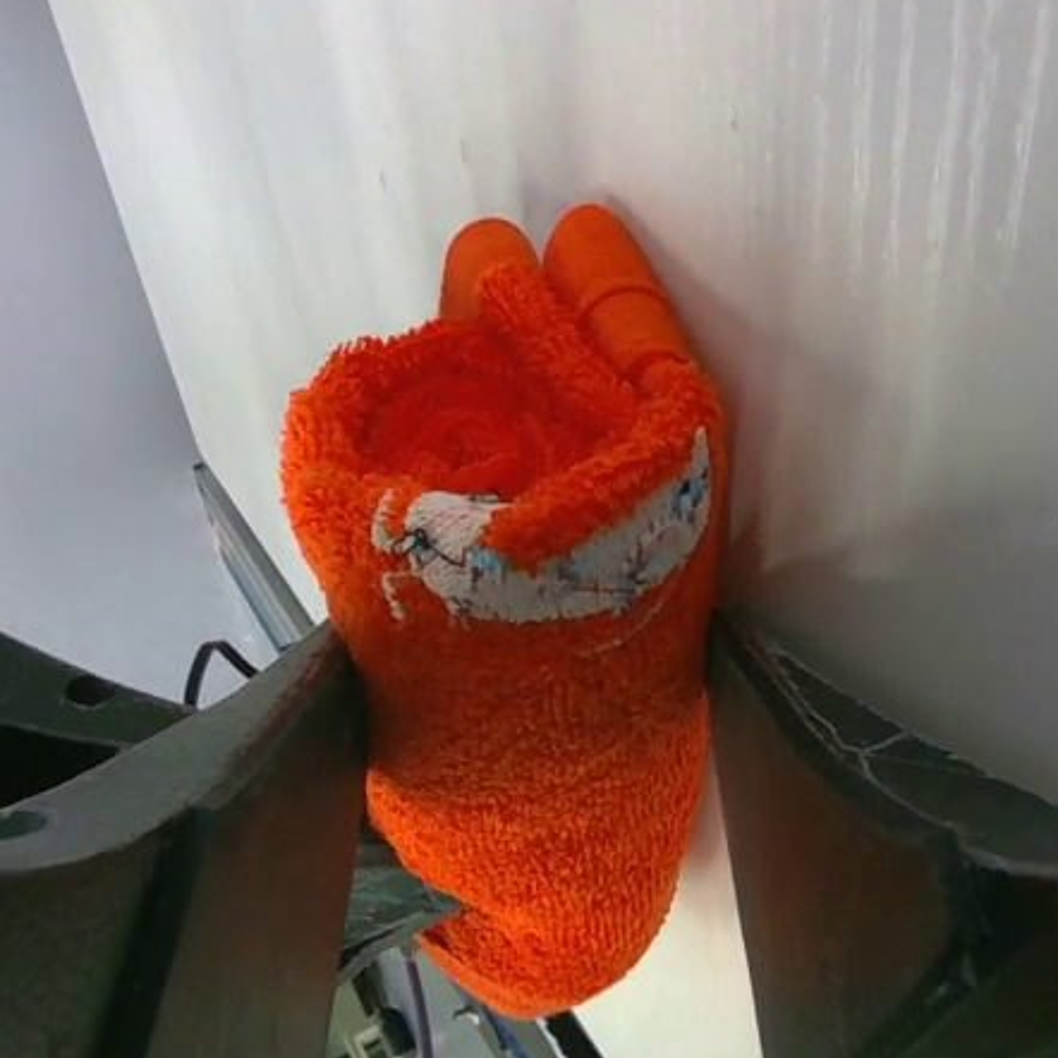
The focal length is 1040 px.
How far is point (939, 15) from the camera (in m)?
0.084
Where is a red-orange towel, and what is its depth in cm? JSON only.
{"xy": [501, 458], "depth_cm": 12.7}
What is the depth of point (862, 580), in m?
0.121
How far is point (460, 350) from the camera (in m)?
0.134
